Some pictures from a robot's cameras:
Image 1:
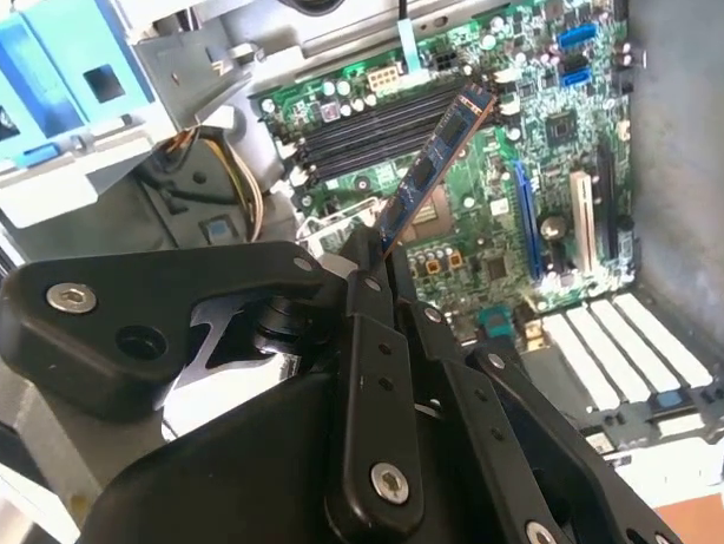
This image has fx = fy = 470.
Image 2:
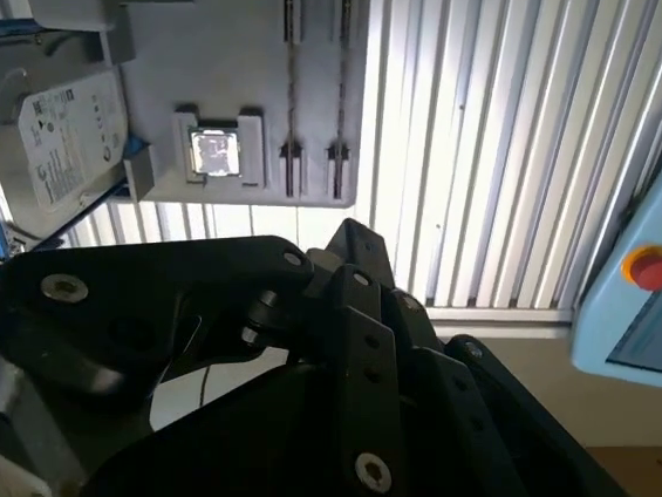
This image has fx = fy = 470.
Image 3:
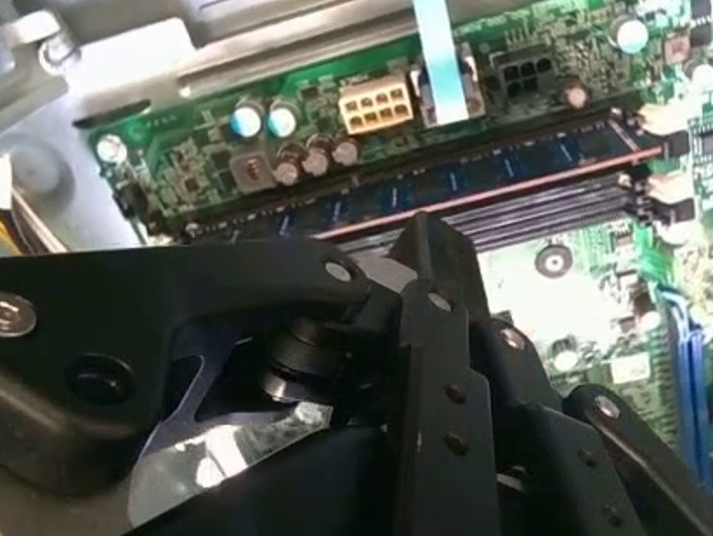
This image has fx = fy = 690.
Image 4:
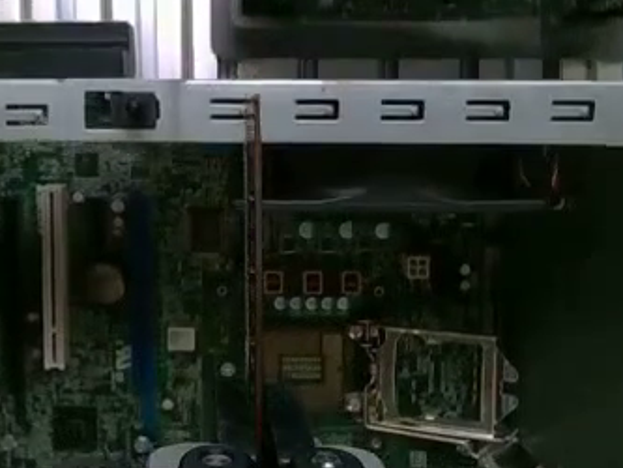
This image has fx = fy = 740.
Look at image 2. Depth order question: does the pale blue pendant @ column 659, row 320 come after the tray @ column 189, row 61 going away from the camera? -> Yes
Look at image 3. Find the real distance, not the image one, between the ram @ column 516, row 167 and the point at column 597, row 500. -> The distance is about 109 mm.
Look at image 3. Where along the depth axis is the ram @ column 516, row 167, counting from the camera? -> Roughly 174 mm from the viewpoint.
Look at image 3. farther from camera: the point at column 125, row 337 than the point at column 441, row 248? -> No
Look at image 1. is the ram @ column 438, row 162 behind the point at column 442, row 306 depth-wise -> No
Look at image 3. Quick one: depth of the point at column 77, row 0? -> It's about 198 mm away.
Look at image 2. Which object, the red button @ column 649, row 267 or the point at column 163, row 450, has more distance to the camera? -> That would be the red button @ column 649, row 267.
